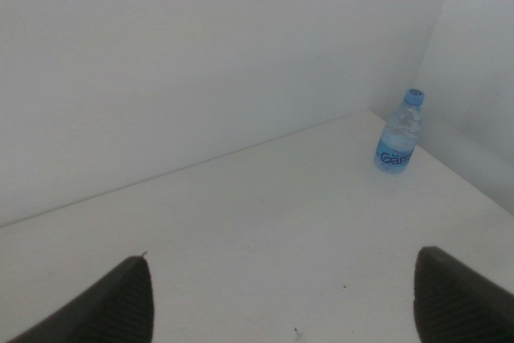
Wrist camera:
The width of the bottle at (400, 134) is 6.3 cm.
